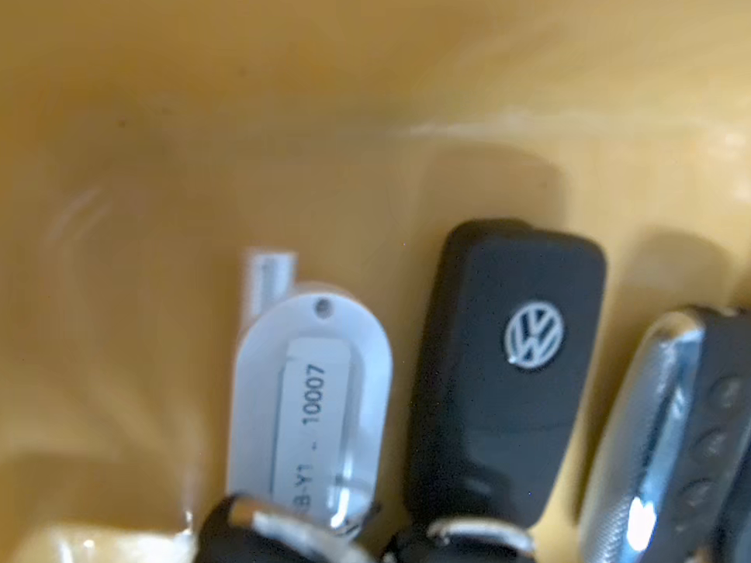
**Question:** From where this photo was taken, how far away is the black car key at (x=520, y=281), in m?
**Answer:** From the viewpoint of this photo, the black car key at (x=520, y=281) is 0.088 m away.

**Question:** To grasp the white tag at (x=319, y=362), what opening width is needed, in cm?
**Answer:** The white tag at (x=319, y=362) is roughly 1.1 cm across.

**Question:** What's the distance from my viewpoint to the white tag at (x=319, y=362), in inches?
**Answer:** Seen from the camera, the white tag at (x=319, y=362) lies at a depth of 3.4 in.

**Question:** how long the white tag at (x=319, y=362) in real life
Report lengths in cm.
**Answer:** Physically, the white tag at (x=319, y=362) is about 3.0 cm in length.

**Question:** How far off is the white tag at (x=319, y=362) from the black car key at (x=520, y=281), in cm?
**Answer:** The straight-line distance between the black car key at (x=520, y=281) and the white tag at (x=319, y=362) is 3.6 cm.

